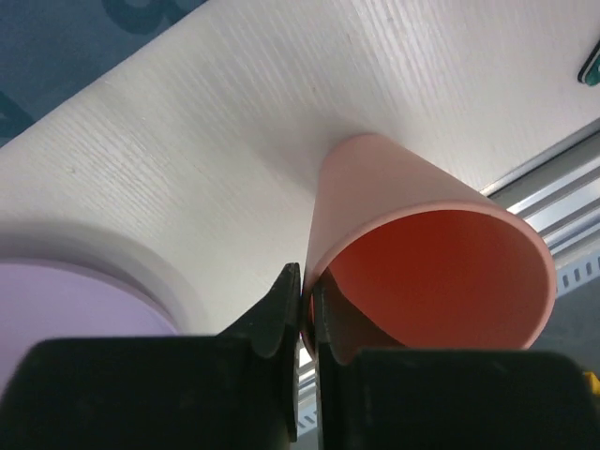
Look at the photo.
Query: Please tell me the depth of pixel (498, 131) as seen from the camera. Use millimetres.
Result: 240 millimetres
Query: distance pixel (524, 303) and pixel (82, 60)
Use millimetres.
Result: 223 millimetres
Query: Quick one: pixel (280, 220) or pixel (427, 23), which is farther out from the camera?
Result: pixel (280, 220)
Query: Estimate the distance from the camera to pixel (524, 303). Use millimetres.
Result: 135 millimetres
Query: is the cup @ (421, 262) further away than 90 millimetres from cam
Result: yes
